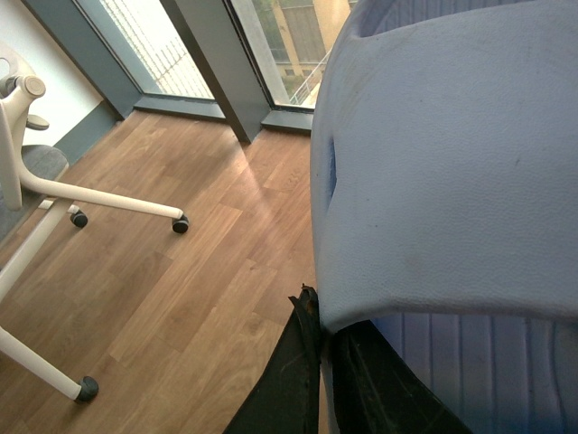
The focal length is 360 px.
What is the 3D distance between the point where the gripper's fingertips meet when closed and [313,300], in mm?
22

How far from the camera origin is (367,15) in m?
0.124

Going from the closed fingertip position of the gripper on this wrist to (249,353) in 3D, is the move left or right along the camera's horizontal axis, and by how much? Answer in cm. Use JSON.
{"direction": "left", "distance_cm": 9.3}

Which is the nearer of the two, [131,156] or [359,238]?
[359,238]

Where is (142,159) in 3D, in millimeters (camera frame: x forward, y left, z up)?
(1455, 593, 254)

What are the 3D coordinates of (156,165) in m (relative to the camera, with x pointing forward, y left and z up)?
(1.390, 0.510, 0.221)

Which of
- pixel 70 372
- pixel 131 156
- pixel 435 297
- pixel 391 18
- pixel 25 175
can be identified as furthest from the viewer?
pixel 131 156

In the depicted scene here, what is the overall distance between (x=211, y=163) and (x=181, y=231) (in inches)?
11.38

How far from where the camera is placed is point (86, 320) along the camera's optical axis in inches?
40.26

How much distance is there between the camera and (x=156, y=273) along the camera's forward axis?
103.4 cm

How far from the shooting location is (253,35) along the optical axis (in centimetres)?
105.4

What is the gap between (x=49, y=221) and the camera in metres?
0.817

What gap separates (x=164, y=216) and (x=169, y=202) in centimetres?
14.9

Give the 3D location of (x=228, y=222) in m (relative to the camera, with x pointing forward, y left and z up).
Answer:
(1.052, 0.176, -0.002)

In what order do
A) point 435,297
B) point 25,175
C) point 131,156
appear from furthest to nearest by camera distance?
point 131,156 → point 25,175 → point 435,297

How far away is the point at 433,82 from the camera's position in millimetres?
74

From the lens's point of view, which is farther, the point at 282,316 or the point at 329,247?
the point at 282,316

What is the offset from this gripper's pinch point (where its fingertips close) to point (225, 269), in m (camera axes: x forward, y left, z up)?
(0.849, 0.176, -0.104)

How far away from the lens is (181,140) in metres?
1.432

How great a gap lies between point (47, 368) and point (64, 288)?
14.81 inches

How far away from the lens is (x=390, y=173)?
0.072 meters

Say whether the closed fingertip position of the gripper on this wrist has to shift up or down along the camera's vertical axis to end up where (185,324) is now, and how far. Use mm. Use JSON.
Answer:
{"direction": "down", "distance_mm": 231}

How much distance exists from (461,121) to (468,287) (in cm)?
3.1

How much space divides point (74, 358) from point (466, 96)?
1.141 metres

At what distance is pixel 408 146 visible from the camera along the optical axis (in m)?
0.071

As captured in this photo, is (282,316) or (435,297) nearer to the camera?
(435,297)

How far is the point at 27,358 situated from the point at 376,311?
0.971m
